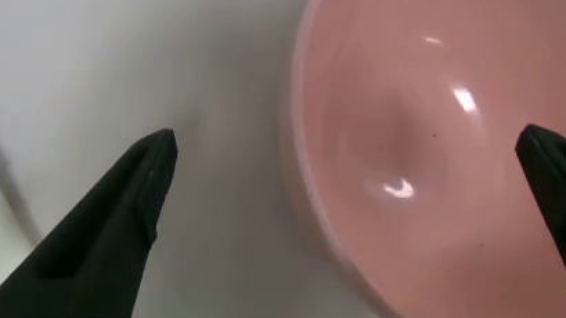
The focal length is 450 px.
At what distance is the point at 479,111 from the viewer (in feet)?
0.76

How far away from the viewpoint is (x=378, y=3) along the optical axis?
205 millimetres

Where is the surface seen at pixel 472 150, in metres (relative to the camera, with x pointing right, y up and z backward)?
(0.097, 0.005, -0.226)

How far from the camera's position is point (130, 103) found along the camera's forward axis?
204mm

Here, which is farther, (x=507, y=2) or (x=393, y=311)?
(x=507, y=2)

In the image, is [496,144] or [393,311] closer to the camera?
[393,311]

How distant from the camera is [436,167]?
22.3cm

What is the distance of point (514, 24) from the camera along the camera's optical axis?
20.9 centimetres

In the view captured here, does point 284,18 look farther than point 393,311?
Yes

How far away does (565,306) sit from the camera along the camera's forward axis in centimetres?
16.3

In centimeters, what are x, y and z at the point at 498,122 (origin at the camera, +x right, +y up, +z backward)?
(11.1, 1.9, -22.6)

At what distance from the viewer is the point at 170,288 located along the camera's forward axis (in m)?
0.19

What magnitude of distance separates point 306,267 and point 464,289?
71 millimetres

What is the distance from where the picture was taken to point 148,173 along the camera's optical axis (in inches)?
4.36

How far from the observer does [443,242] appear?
0.21 metres

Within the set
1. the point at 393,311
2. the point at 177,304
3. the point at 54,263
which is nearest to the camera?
the point at 54,263

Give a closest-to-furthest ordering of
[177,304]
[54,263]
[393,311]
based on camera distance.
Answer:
[54,263]
[393,311]
[177,304]

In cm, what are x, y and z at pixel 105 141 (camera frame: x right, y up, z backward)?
(-7.4, 0.7, -19.7)

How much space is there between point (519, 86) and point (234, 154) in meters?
0.14

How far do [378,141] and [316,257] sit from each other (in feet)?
0.21

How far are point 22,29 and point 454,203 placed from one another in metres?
0.21

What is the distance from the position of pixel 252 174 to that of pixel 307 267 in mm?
51

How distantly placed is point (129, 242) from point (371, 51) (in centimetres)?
15.7
